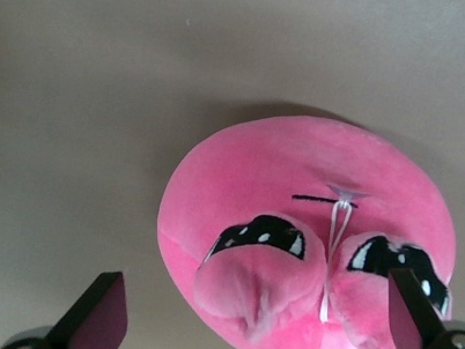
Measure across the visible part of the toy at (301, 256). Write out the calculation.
Real size: about 16.0 cm
Opposite edges: (234, 347), (386, 143)
Size in the image = sqrt((386 - 234)^2 + (347 - 143)^2) = 254 px
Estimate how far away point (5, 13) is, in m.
0.334
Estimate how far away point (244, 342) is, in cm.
22.1
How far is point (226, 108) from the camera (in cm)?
34.1
